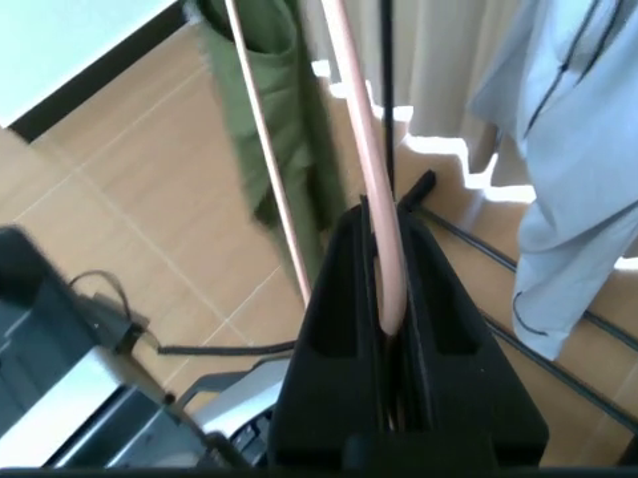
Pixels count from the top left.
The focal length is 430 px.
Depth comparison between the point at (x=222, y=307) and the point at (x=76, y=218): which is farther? point at (x=76, y=218)
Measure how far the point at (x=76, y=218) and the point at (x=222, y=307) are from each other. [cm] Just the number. 63
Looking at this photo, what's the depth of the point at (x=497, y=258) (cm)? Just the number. 107
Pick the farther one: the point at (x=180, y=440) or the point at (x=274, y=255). point at (x=274, y=255)
